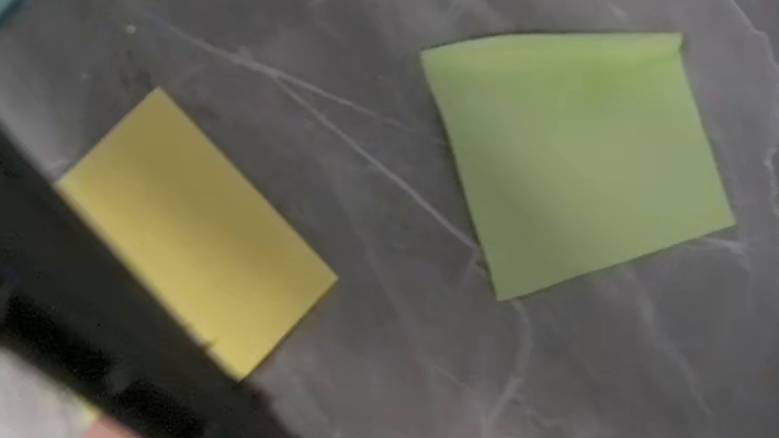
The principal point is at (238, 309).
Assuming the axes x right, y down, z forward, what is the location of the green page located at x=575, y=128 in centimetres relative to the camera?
(8.6, -4.5, 21.7)
